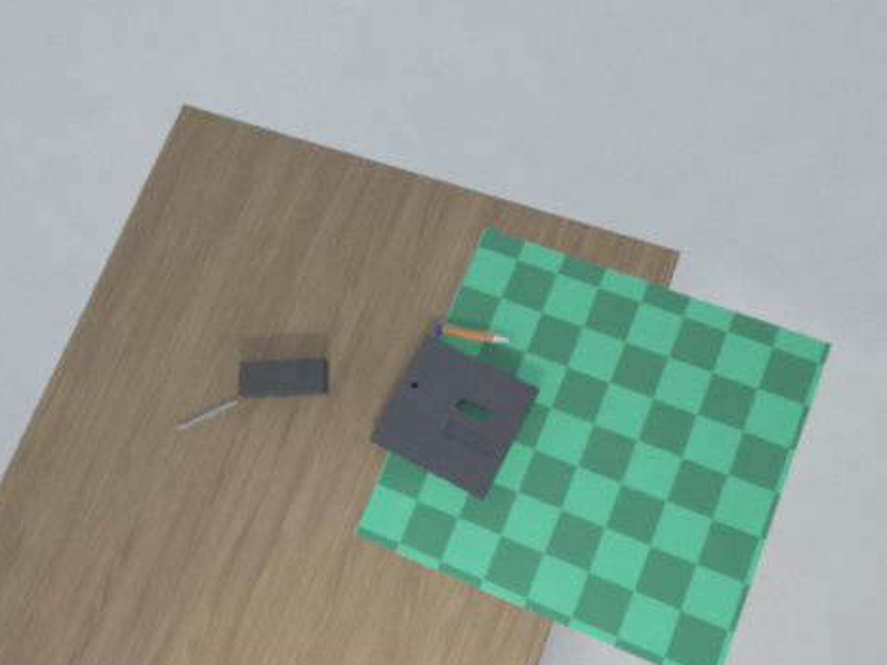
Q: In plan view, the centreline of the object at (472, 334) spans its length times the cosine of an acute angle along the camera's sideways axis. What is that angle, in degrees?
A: Roughly 12°
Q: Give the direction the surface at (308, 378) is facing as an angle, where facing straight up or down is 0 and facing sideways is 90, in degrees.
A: Roughly 0°
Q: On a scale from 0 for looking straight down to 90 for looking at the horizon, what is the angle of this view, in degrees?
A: Roughly 18°
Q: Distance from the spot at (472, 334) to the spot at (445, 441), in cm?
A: Roughly 11.7cm
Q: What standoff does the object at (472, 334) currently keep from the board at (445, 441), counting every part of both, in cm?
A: Roughly 0.7cm
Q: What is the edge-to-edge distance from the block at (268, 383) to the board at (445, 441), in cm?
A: Roughly 6.8cm
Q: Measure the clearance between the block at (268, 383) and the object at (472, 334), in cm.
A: Roughly 11.9cm
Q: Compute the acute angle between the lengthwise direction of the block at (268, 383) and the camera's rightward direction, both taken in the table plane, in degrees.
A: Roughly 1°
